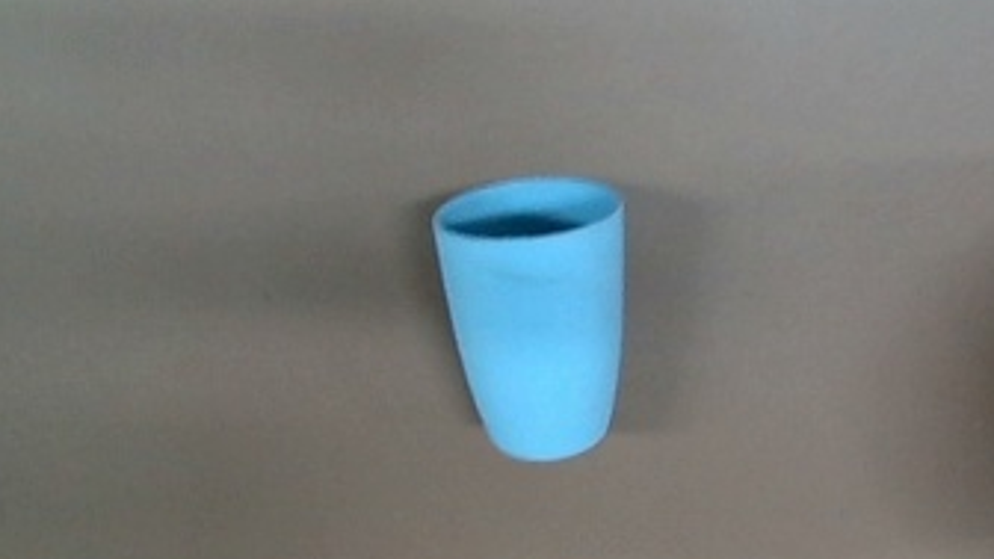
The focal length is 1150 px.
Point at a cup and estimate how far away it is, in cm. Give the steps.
Position in the image: (533, 317)
Edge pixels: (529, 178), (529, 459)
Apparent span = 459 - 178 = 281 px
True span ~ 12.0 cm
Distance from the camera = focal length * true span / apparent span = 1150 * 12.0 / 281 = 49.1 cm
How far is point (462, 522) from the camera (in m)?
0.548
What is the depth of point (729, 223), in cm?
49.9
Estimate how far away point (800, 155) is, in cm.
48.9
